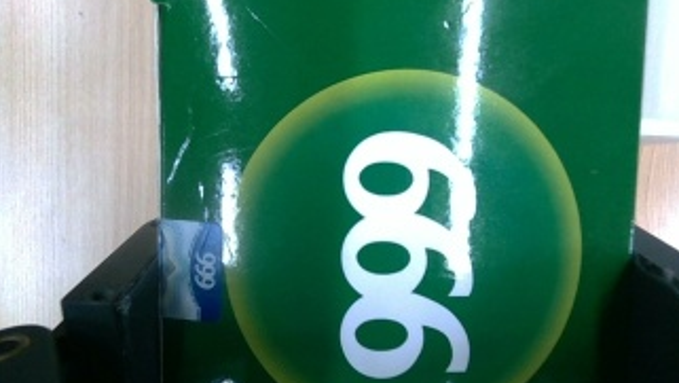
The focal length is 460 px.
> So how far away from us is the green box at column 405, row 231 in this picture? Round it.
7 centimeters
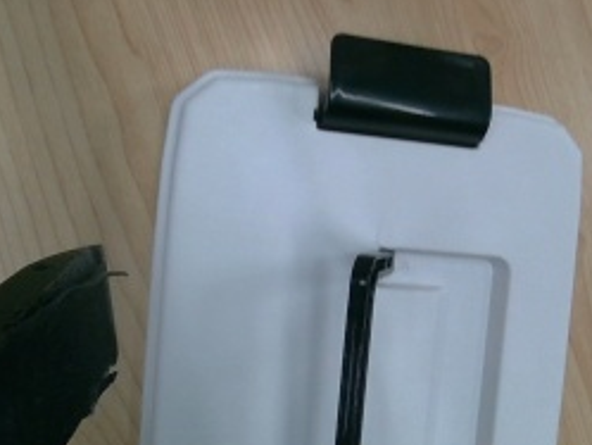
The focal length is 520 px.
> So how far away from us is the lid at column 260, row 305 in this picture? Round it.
20 centimeters
